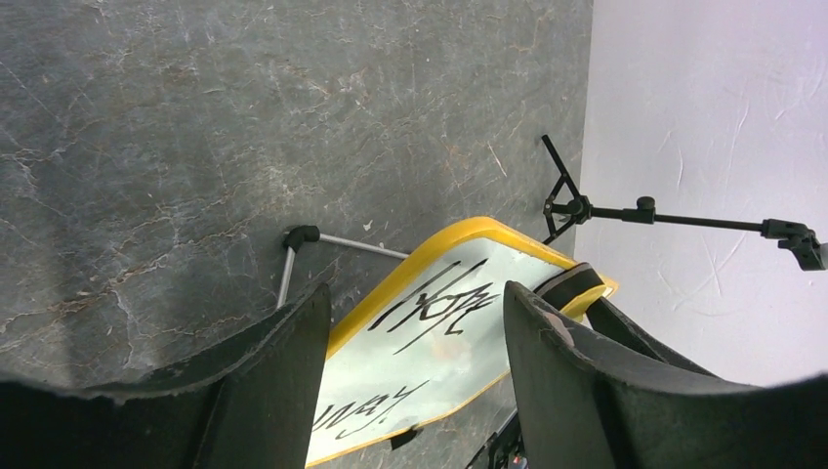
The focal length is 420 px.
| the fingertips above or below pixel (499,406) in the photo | above |
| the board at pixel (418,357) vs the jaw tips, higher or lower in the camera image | lower |
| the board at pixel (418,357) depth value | 7.8 inches |
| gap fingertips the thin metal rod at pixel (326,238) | 6.2 inches |
